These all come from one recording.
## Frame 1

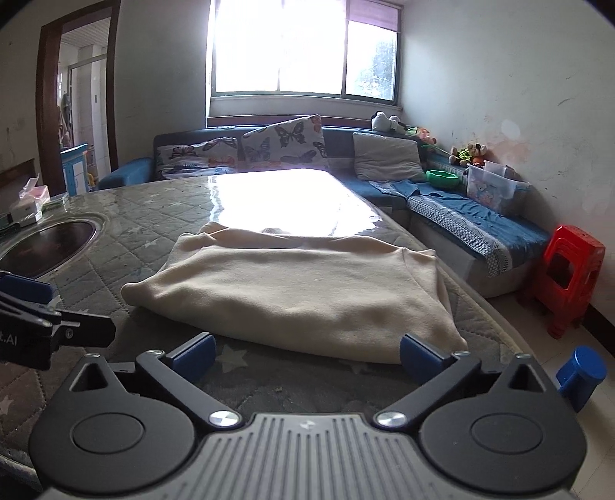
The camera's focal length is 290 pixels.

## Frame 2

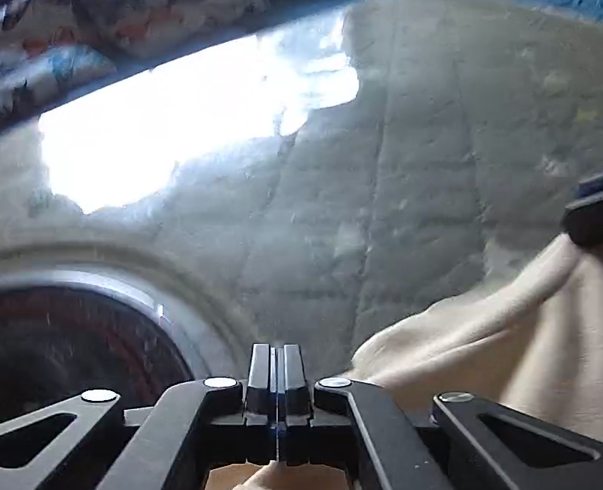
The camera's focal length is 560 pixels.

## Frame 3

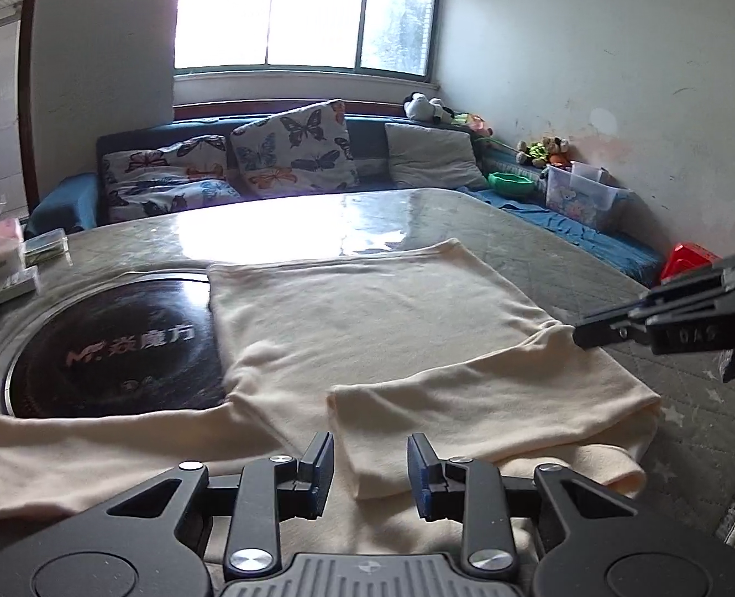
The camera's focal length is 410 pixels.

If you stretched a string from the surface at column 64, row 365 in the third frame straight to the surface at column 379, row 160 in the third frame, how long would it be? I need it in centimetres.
222
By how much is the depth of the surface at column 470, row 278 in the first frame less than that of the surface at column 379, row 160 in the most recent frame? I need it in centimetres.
99
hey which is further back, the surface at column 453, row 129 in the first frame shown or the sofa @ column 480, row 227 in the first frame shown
surface at column 453, row 129 in the first frame shown
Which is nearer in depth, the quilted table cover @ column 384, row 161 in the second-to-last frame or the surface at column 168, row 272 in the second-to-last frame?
surface at column 168, row 272 in the second-to-last frame
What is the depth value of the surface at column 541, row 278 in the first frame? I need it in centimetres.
116
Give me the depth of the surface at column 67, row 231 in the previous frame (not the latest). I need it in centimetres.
30
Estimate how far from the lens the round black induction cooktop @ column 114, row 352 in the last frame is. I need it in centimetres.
27
